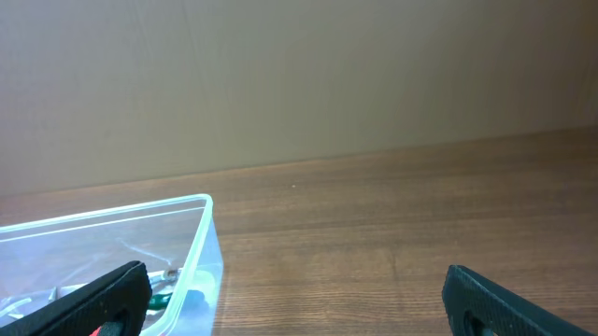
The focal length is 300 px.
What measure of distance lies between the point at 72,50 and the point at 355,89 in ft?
1.757

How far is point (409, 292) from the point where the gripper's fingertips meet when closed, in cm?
25.8

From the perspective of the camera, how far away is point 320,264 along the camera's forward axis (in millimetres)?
360

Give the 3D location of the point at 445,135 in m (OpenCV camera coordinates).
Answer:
(0.297, -0.062, 0.601)

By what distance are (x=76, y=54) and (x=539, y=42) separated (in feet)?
2.734

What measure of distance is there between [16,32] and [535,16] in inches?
35.83

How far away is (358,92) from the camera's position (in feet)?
1.873

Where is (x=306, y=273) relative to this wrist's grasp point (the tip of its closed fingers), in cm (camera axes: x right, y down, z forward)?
(1.3, 8.8, 25.6)

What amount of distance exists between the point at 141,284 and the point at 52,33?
26.37 inches

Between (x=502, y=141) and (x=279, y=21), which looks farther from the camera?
(x=502, y=141)

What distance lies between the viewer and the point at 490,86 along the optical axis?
55.2 cm

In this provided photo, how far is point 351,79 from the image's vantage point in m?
0.560

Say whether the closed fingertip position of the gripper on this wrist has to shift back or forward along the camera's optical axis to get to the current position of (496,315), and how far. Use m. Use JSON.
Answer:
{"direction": "back", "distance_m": 0.024}

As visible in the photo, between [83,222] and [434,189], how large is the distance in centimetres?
47.6

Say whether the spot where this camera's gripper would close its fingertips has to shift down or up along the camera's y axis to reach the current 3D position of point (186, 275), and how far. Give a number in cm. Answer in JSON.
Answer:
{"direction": "down", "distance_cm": 5.1}

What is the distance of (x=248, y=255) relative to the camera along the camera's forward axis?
1.296 ft

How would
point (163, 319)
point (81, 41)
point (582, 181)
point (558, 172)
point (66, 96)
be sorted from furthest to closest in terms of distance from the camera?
point (66, 96) → point (81, 41) → point (558, 172) → point (582, 181) → point (163, 319)

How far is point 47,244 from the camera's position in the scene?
361mm

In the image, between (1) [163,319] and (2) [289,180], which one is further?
(2) [289,180]

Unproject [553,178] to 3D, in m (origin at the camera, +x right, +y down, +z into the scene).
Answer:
(0.380, 0.017, 0.443)

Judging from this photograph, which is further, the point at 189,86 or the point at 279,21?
the point at 189,86

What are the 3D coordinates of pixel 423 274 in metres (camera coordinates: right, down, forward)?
(0.136, 0.116, 0.323)

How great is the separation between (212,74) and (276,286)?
0.408 m

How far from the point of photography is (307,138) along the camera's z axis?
61.9 cm

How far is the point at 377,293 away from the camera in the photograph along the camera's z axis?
311 millimetres

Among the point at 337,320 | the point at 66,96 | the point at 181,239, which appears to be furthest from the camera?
the point at 66,96

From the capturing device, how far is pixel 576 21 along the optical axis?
49.7cm
